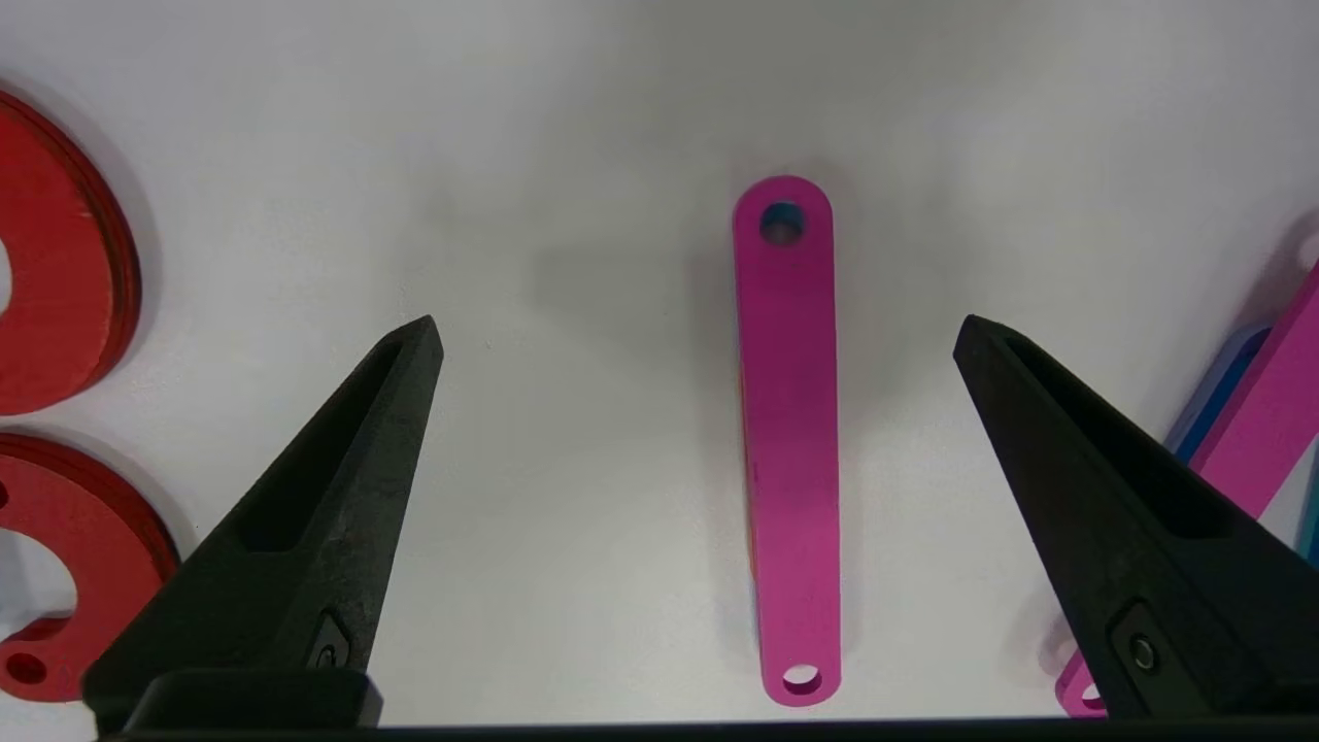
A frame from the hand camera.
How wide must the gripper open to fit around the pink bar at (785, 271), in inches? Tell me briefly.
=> I'd estimate 0.8 in.
